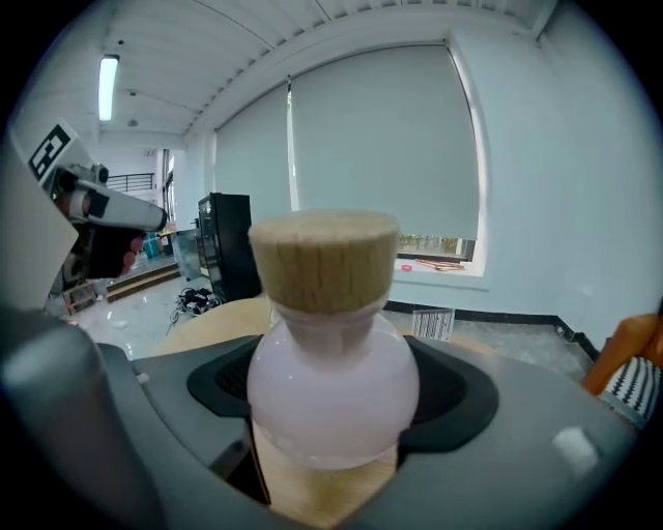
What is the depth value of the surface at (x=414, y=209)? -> The surface at (x=414, y=209) sits about 112 centimetres away.
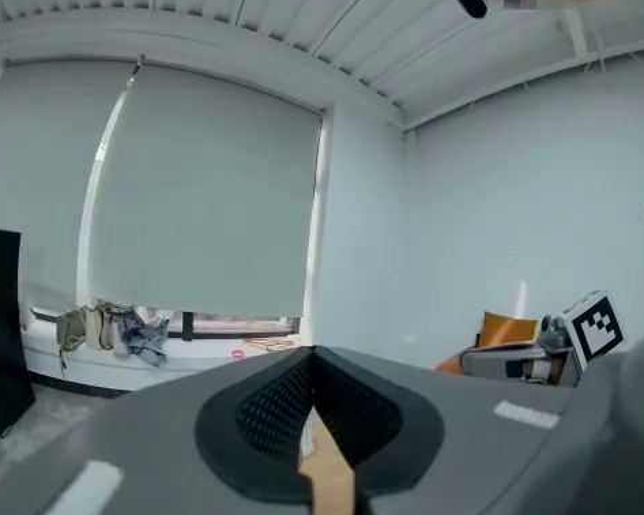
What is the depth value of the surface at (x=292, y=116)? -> The surface at (x=292, y=116) sits about 160 centimetres away.
